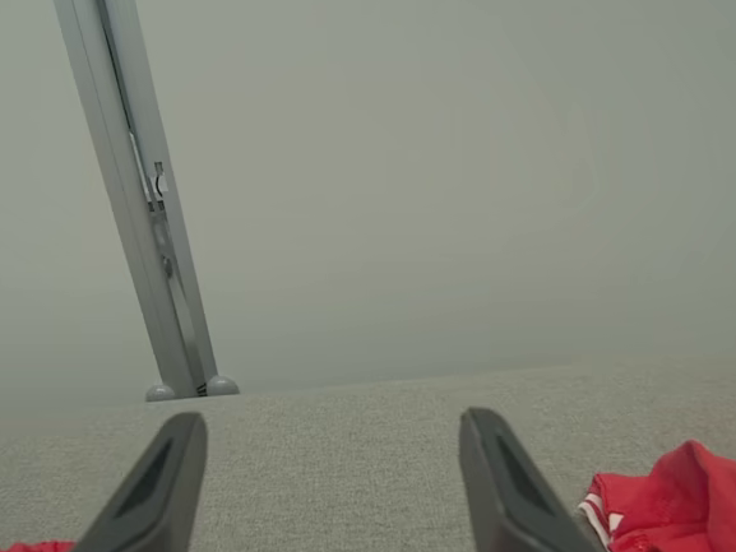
Between the surface at <296, 226> and the surface at <59, 394>, how far is it in millimeters?
379
How far is the surface at <308, 377> from where the picture was taken in millimeters?
772
The surface at <211, 310> — depth in millimeters?
747
farther from camera: the surface at <18, 346> than the surface at <249, 430>? Answer yes or no.
Yes.
